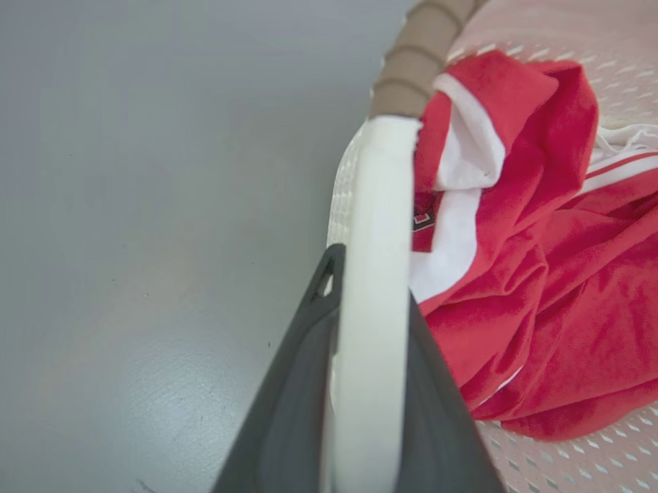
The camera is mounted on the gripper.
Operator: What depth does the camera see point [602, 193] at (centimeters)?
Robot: I'd estimate 18.0 centimeters.
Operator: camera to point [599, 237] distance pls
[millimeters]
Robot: Looks like 177 millimeters.
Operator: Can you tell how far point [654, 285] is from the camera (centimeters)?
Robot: Around 17.3 centimeters.
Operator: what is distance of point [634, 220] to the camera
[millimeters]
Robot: Estimated at 178 millimeters.
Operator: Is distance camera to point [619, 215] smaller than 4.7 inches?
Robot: no
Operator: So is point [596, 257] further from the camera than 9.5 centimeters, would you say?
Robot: yes
